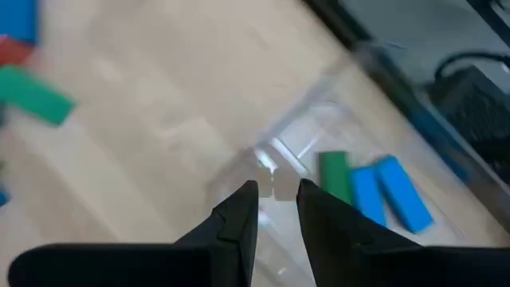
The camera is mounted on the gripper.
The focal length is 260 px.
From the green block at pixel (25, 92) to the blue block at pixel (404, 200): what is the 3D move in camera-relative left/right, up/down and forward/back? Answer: right: 35.1 cm, down: 10.0 cm and forward: 1.5 cm
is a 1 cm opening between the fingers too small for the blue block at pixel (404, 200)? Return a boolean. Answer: true
